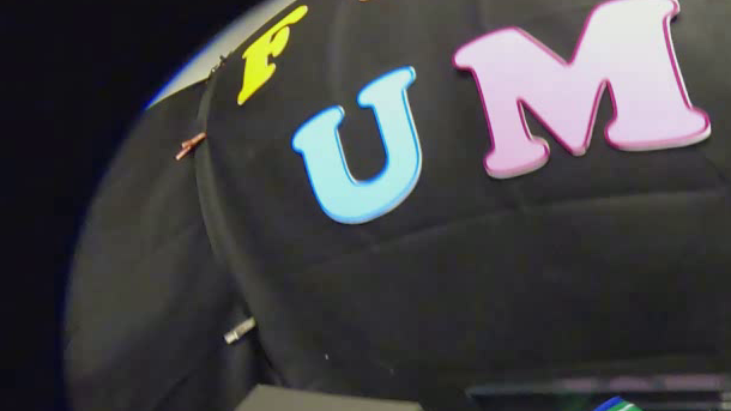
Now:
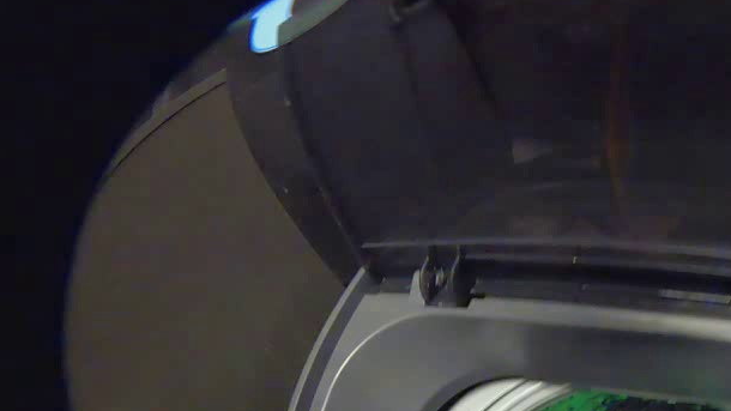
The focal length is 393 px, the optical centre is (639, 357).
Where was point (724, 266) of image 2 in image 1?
out of view
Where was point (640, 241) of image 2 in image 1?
out of view
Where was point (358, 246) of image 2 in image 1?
out of view
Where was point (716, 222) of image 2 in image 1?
out of view
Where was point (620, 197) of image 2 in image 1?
out of view
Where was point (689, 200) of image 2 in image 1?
out of view
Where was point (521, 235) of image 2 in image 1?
out of view
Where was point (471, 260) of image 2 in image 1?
out of view
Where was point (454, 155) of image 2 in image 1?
out of view
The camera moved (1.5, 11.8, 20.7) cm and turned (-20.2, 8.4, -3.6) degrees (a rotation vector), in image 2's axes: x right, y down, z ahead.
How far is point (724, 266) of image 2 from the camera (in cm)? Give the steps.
Match in image 1: out of view, so can't triangulate
Estimated depth ≈ 19.5 cm
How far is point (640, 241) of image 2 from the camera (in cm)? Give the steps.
Match in image 1: out of view, so can't triangulate
Estimated depth ≈ 18.8 cm
